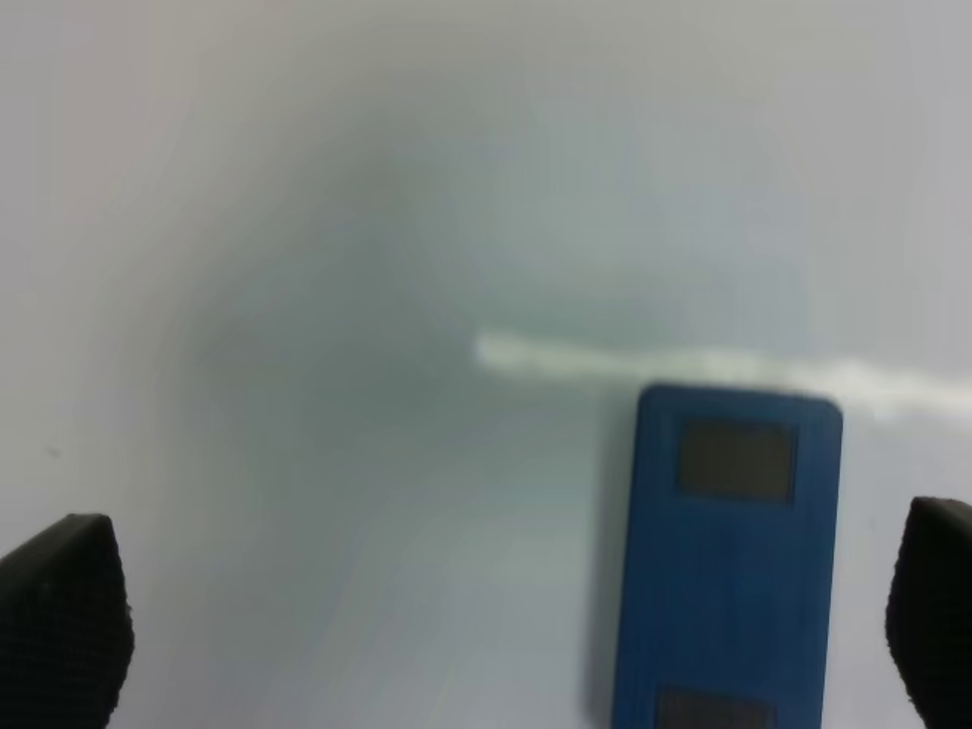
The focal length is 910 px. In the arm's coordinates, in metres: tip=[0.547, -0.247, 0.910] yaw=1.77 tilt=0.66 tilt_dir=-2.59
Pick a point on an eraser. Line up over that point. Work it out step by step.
Eraser: at (728, 564)
Where the gripper would land: (630, 588)
Gap right in the image ≈ 0.026 m
Gap up in the image ≈ 0.006 m
Image right, in the arm's axes = (cos(yaw), sin(yaw)) = (cos(1.77), sin(1.77)) = (-0.198, 0.980)
Image up, in the arm's axes = (-sin(yaw), cos(yaw)) = (-0.980, -0.198)
Move = gap right × image right + gap up × image up = 0.026 × (-0.198, 0.980) + 0.006 × (-0.980, -0.198) = (-0.011, 0.024) m
Target = tip + move = (0.547, -0.247) + (-0.011, 0.024) = (0.536, -0.223) m
Length of the move = √((-0.011)² + 0.024²) = 0.026 m
Lined up before moving (within 0.02 m)? 0.026 ≥ 0.02, so no
